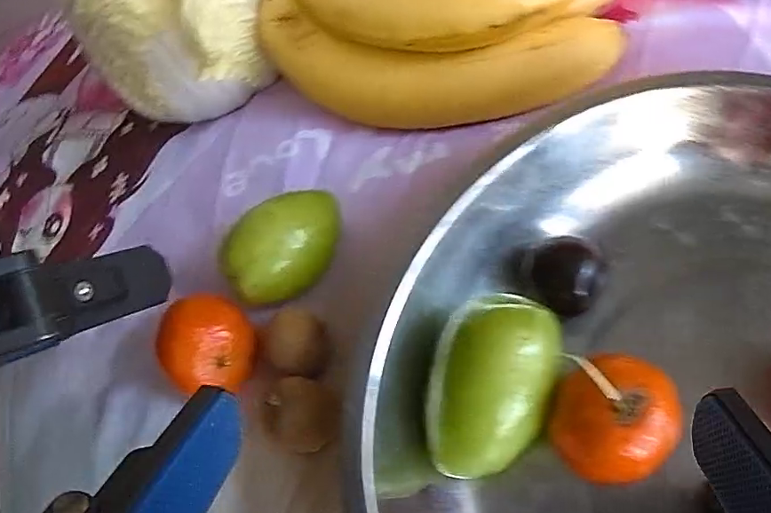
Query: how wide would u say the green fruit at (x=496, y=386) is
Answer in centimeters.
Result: 3.6
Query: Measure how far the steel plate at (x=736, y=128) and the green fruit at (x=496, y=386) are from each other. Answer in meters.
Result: 0.126
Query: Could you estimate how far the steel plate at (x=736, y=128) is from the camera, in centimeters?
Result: 17.9
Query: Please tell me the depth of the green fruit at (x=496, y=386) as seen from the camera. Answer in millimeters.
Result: 142
